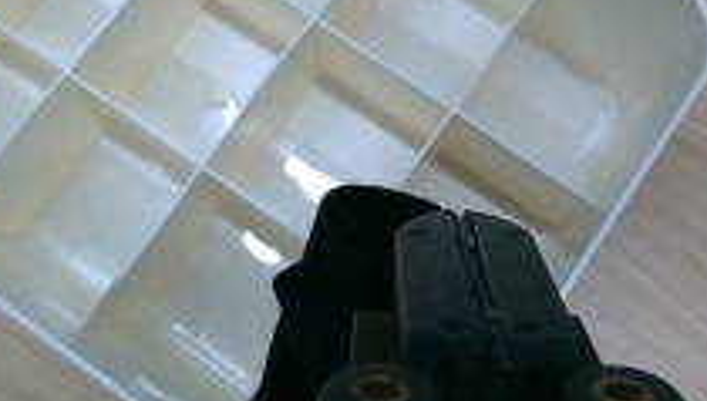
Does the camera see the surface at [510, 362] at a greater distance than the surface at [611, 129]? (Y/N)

N.

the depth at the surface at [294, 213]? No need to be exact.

Around 286 millimetres.

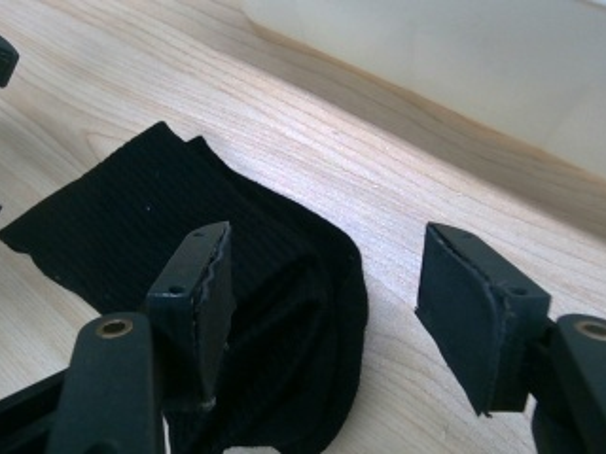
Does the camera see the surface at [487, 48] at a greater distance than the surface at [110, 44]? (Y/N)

N.

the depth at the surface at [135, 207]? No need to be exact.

Around 165 millimetres.

